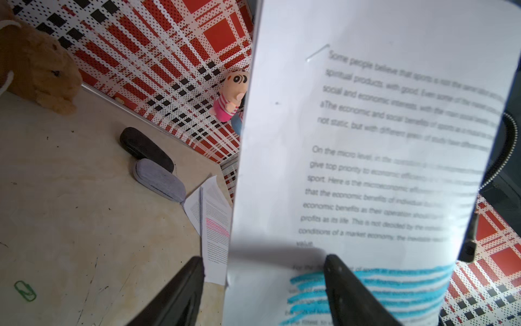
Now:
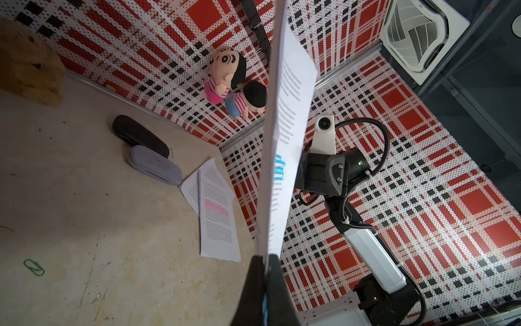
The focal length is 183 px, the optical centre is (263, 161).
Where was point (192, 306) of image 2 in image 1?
out of view
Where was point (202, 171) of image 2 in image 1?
[204, 188]
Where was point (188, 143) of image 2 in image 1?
[191, 159]
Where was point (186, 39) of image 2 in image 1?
[200, 58]
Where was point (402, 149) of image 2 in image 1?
hidden
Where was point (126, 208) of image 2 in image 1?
[128, 224]
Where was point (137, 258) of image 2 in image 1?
[137, 282]
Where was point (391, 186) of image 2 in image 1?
hidden
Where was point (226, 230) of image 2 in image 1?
[227, 252]
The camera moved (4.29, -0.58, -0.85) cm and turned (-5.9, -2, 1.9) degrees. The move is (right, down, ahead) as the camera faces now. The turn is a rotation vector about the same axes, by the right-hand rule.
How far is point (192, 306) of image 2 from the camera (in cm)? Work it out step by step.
Same point in image 1: out of view, so can't triangulate
Depth ≈ 43.7 cm
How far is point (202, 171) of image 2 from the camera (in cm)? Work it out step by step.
Same point in image 1: (204, 188)
Lens distortion: small
Without the rotation = (204, 188) rotated by (5.9, 2, -1.9) degrees = (212, 171)
Shift in x = 212 - 202 = 10 px
Pixels from centre = 212 - 263 = -51 px
Depth = (focal length · move right - pixels from centre · move ahead) / shift = (183 · 4.29 - (-51) · (-0.85)) / 10 = (785.07 - 43.35) / 10 = 741.72 / 10 = 74.2 cm
